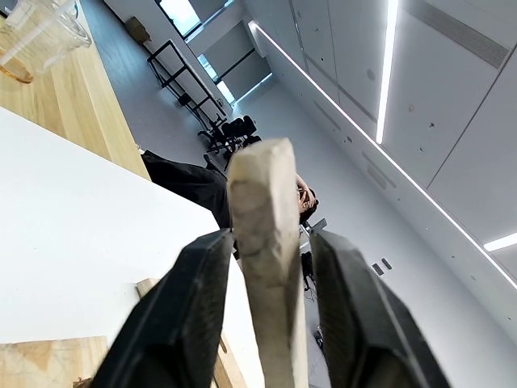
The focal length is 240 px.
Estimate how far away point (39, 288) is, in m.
0.213
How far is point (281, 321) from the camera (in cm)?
8.2
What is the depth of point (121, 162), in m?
0.487
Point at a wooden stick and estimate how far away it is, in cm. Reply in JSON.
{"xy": [255, 185], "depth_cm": 6.8}
